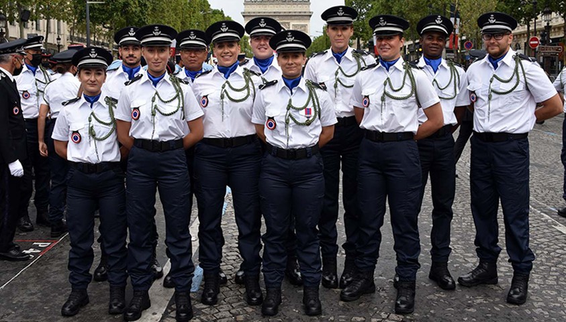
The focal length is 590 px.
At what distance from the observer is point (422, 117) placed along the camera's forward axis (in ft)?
17.8

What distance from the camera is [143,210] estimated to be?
15.9ft

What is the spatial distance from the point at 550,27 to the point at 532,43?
22.2 metres

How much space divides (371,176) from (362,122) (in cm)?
48

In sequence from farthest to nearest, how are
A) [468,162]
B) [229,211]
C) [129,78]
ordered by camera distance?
[468,162] → [229,211] → [129,78]

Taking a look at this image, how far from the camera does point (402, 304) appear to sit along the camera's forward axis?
4.81 metres

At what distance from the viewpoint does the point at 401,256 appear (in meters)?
5.04

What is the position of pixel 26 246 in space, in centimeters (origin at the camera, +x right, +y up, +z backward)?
(-297, -99, -681)

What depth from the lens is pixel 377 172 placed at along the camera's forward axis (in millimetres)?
5035

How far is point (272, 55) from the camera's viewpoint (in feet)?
19.6

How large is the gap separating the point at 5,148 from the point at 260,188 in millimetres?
2960

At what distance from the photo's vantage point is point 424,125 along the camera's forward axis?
5.05 meters

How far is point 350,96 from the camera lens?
544cm

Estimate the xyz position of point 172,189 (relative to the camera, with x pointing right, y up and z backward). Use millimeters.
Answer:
(-910, -234, -4820)

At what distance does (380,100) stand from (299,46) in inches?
32.3

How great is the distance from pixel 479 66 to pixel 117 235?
11.8 ft

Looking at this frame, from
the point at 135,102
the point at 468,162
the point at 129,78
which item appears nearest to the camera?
the point at 135,102

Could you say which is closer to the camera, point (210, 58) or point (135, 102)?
point (135, 102)

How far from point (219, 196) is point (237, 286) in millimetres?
913

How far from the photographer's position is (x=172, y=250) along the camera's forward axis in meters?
4.91

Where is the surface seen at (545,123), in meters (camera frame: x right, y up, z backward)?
(9.12, 1.29, -20.39)

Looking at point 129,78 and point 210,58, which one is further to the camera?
point 210,58

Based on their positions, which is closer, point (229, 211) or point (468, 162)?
point (229, 211)
